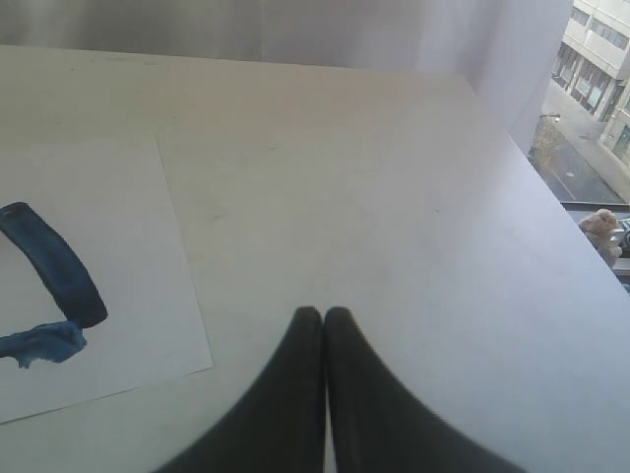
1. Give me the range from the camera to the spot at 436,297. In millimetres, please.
roughly 349 mm
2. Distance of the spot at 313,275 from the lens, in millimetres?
roughly 357 mm
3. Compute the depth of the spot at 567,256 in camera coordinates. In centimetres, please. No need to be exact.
roughly 40 cm
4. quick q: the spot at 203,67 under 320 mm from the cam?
no
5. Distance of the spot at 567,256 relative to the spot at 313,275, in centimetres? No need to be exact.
roughly 21 cm
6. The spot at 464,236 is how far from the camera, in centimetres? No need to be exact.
roughly 41 cm
